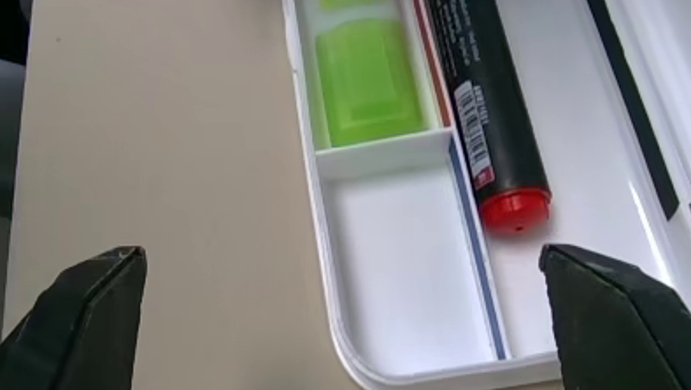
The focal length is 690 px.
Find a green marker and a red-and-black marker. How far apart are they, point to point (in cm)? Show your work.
Green marker: pixel (355, 6), depth ≈ 19.4 cm
Red-and-black marker: pixel (477, 55), depth ≈ 17.9 cm
Gap in the image plane ≈ 3.5 cm
Depth gap = 19.4 - 17.9 = 1.5 cm
Total distance = sqrt(gap in the image plane^2 + depth gap^2) = sqrt(3.5^2 + 1.5^2) = 3.8 cm
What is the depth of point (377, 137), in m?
0.18
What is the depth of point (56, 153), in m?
0.21
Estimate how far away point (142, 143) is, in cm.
20.4
